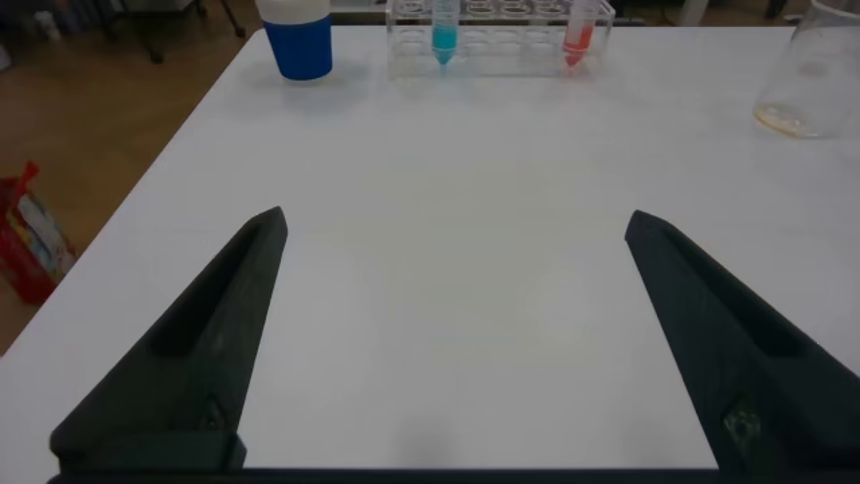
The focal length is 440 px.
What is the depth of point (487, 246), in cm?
31.0
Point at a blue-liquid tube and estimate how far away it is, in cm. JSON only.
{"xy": [444, 24], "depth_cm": 45.0}
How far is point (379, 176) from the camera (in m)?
0.37
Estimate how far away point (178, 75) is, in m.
2.11
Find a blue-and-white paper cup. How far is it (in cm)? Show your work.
Position in the image: (297, 19)
Edges: (270, 40), (329, 40)
Apparent size = 329 − 270 = 59 px
Physical size ≈ 6.0 cm
Distance = focal length × physical size ÷ apparent size = 440 × 6.0 ÷ 59 = 44.7 cm
